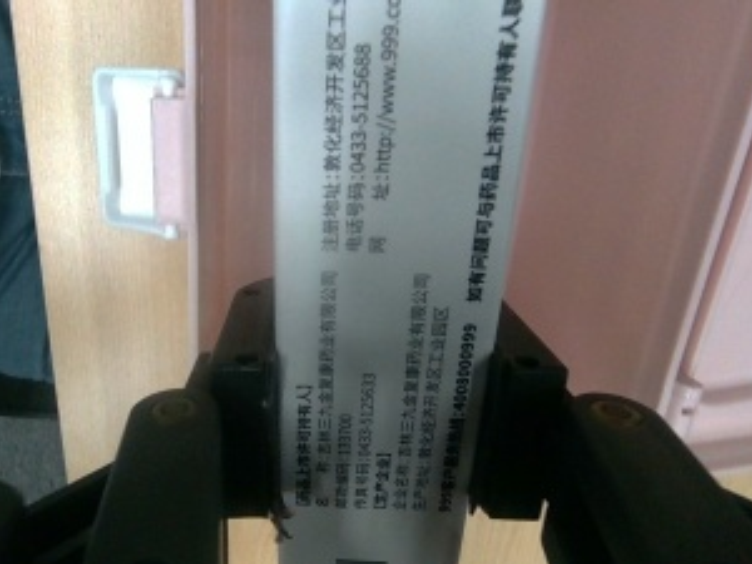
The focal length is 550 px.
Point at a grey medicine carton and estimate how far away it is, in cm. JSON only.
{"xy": [392, 161], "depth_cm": 6.4}
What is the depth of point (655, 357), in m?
0.186
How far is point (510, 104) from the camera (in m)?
0.061
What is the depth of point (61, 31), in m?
0.237
